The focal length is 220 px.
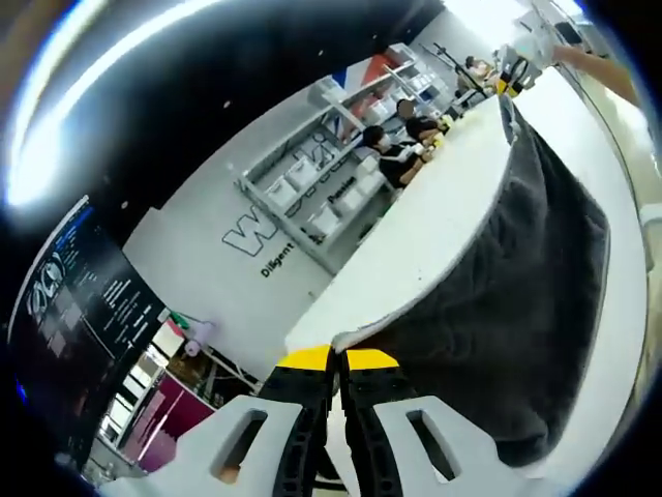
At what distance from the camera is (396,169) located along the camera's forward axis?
1.67 metres

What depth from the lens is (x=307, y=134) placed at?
272.3 cm

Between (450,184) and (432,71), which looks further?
(432,71)

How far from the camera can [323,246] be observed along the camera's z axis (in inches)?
87.42

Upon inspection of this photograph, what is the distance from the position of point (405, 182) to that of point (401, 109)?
158.0 centimetres

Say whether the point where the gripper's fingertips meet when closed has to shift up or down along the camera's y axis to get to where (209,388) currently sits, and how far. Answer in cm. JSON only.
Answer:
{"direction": "down", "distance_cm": 136.3}

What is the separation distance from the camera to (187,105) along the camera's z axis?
56.75 inches

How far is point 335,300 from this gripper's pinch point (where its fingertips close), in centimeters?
80.4

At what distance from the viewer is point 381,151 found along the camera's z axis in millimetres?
1775

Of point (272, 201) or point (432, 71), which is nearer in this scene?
point (272, 201)

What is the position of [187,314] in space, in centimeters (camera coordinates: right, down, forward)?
(-173.4, 77.2, 207.8)

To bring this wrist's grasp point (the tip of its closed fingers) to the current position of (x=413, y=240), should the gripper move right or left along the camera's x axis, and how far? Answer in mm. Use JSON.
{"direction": "right", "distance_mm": 285}

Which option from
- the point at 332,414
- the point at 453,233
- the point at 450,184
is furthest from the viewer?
the point at 450,184

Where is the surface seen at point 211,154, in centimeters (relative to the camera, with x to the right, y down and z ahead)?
(-168.2, -127.6, 245.2)

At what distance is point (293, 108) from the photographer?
111.79 inches

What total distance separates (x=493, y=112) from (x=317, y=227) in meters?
2.02

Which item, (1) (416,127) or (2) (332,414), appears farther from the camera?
(1) (416,127)

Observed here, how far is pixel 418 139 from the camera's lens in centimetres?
221.0

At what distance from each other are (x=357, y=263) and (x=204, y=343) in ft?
5.66

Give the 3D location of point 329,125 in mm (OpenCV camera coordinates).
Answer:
(-85, -1867, 2974)

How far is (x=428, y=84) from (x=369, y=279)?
424.4cm

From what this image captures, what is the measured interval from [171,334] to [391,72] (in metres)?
5.43

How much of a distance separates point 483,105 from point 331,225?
2.00m

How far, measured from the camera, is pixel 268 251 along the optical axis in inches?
104.13

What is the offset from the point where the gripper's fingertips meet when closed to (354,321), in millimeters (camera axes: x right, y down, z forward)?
(64, 182, 550)

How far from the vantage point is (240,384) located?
6.713 ft

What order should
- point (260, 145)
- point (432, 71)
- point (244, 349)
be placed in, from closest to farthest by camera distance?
1. point (244, 349)
2. point (260, 145)
3. point (432, 71)
